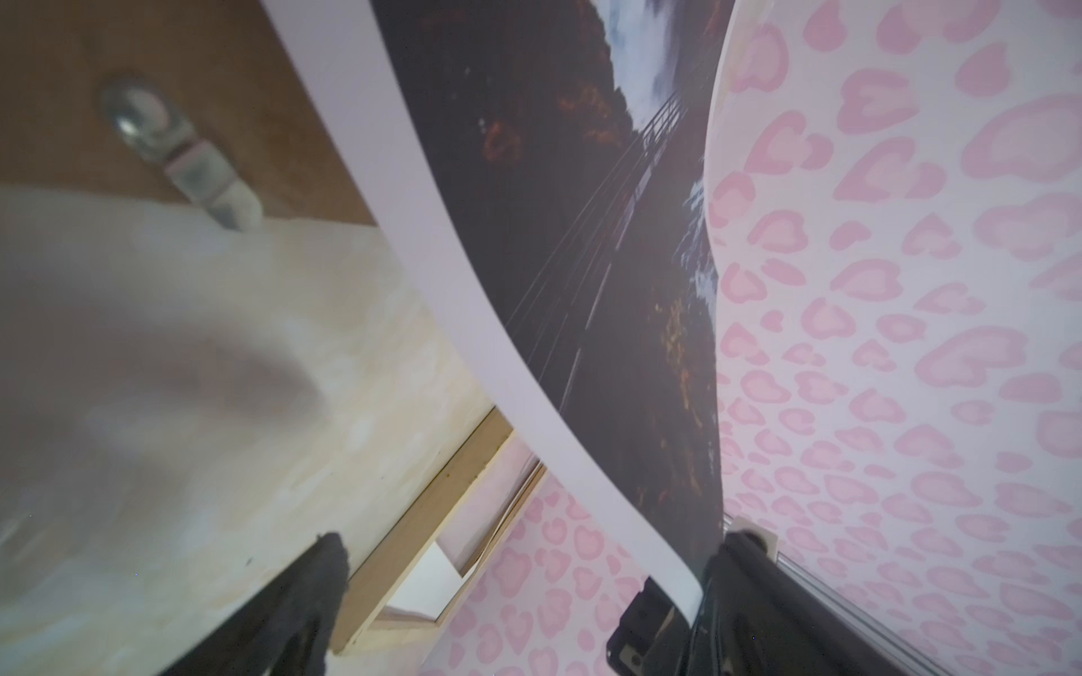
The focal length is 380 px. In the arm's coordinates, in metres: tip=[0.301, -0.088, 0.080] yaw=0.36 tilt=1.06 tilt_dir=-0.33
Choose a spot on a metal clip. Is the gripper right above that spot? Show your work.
Metal clip: pixel (152, 125)
Going straight down, the gripper lands at: (329, 387)
Gap right in the picture: about 0.009 m, after correcting for the viewing angle (in raw pixels, the point is left of the landing spot)
Gap up in the picture: about 0.073 m
Picture right, in the arm's axes = (cos(yaw), sin(yaw)) = (cos(0.36), sin(0.36)) = (0.936, 0.352)
Picture up, in the arm's axes = (-sin(yaw), cos(yaw)) = (-0.352, 0.936)
Move = gap right * picture right + gap up * picture up = 0.009 * (0.936, 0.352) + 0.073 * (-0.352, 0.936) = (-0.017, 0.071) m
New position = tip + move = (0.301, -0.088) + (-0.017, 0.071) = (0.284, -0.017) m
Distance to move = sqrt((-0.017)^2 + 0.071^2) = 0.073 m
Lined up (within 0.02 m)? 0.073 >= 0.02, so no
